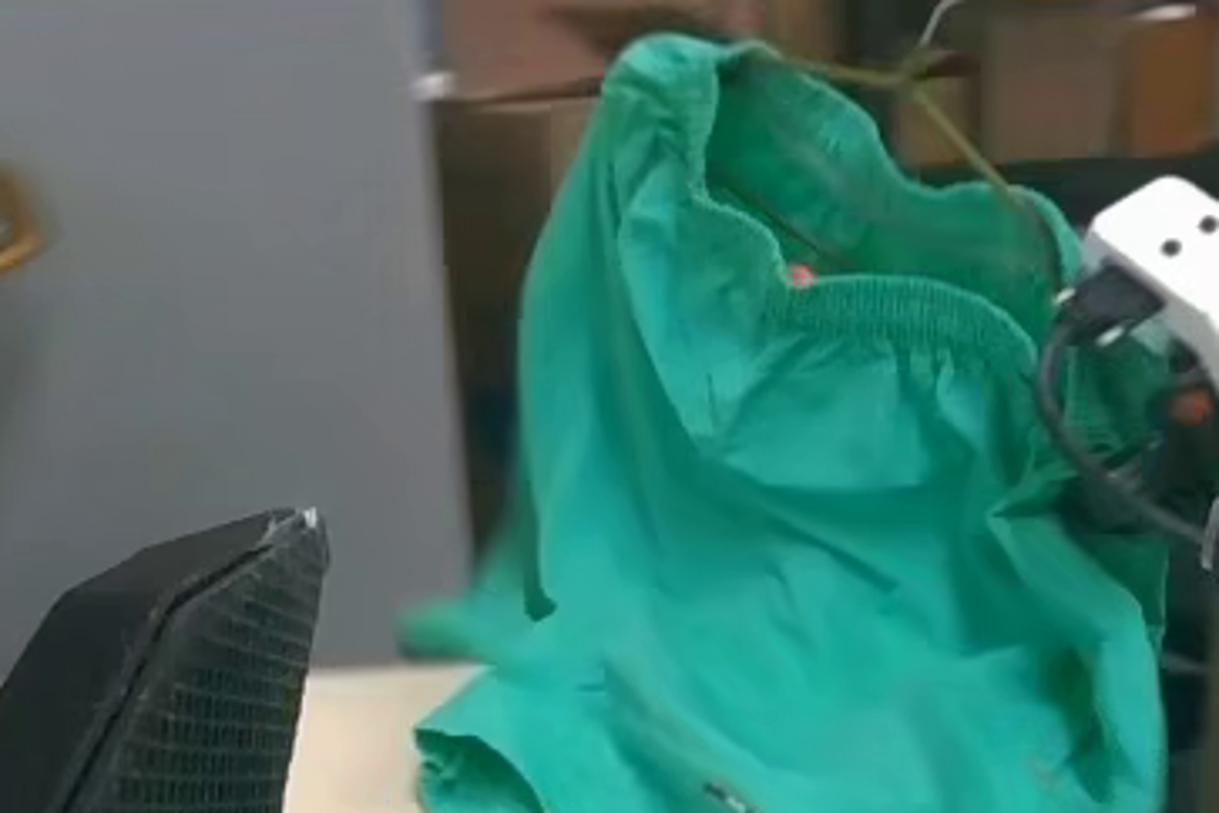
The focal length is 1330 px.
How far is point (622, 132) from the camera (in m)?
0.512
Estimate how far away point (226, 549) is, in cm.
8.7
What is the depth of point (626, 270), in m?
0.509
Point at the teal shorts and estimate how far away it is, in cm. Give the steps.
Position in the image: (824, 596)
Endpoints: (500, 528), (1168, 756)
Span in the image = sqrt((1168 - 500)**2 + (756 - 528)**2) = 706 px
Actual span ~ 27.5 cm
Distance from the camera = focal length * actual span / span in the image = 1330 * 27.5 / 706 = 51.8 cm
